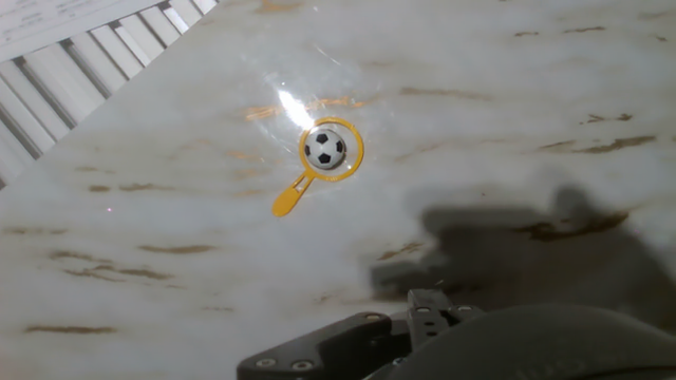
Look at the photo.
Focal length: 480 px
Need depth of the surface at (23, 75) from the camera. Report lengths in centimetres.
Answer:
44.6 cm
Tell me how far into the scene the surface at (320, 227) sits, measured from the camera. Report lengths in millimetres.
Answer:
452 mm
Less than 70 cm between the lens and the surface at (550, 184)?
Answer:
Yes
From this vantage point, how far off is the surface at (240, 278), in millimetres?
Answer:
456 mm
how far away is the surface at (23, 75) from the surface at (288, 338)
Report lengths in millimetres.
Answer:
351 mm
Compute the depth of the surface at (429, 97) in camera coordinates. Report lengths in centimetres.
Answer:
44.3 cm
